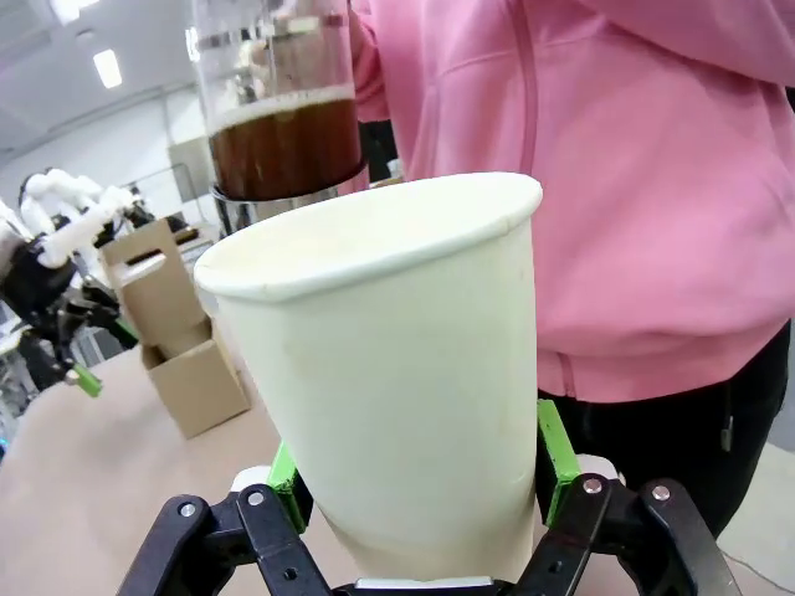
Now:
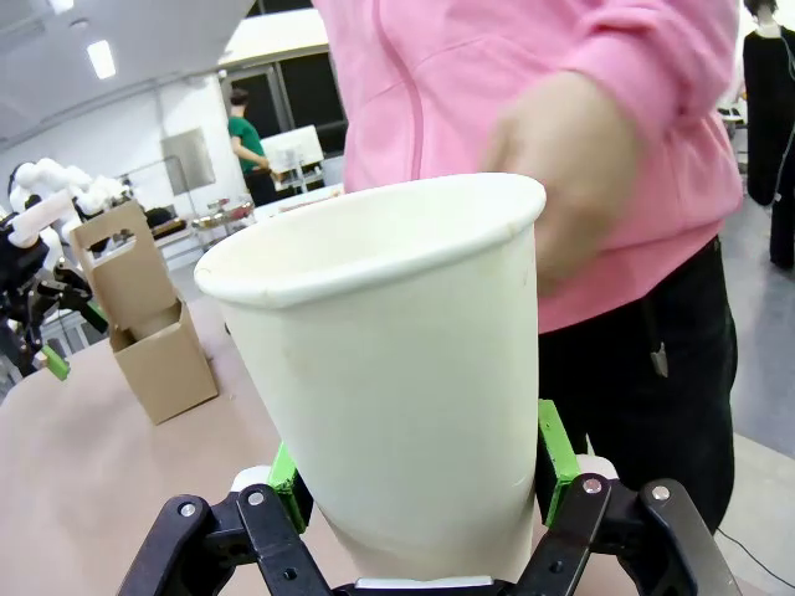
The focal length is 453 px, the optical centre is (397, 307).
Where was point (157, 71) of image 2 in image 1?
[163, 79]
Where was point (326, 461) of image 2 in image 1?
on the gripper
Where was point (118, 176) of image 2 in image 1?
[126, 185]
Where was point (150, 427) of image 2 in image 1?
[183, 442]
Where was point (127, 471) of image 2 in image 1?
[163, 484]
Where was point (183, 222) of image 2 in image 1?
[195, 231]
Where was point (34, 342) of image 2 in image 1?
[65, 360]
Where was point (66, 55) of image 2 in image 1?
[72, 64]
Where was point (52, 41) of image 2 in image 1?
[58, 51]
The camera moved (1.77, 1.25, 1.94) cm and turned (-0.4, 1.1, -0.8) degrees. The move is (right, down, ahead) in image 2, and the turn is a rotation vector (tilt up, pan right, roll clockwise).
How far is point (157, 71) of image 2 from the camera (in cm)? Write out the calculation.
Same point in image 1: (163, 79)
Lens distortion: too large to triangulate
Depth by eye ≈ 448.2 cm
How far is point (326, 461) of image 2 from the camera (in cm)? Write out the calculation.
Same point in image 1: it moves with the camera, so can't triangulate
Depth by eye ≈ 8.9 cm
